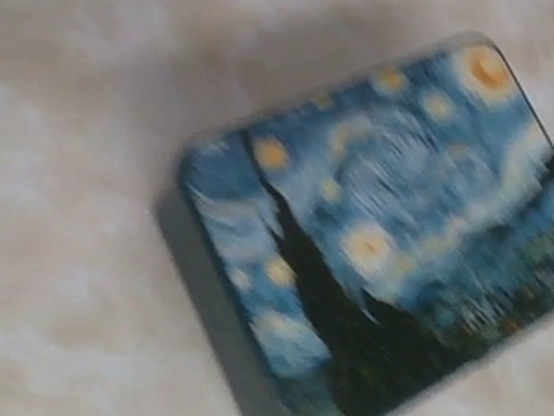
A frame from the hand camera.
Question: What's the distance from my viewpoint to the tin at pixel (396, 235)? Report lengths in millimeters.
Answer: Roughly 301 millimeters from the viewpoint.

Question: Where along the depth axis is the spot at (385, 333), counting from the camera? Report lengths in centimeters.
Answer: Looks like 29 centimeters.

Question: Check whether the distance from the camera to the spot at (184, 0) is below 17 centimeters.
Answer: nope

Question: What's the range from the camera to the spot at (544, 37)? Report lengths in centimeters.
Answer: Looks like 46 centimeters.

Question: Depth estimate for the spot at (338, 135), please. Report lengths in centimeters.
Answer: Somewhere near 30 centimeters.

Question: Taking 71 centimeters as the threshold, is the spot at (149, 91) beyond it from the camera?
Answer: nope

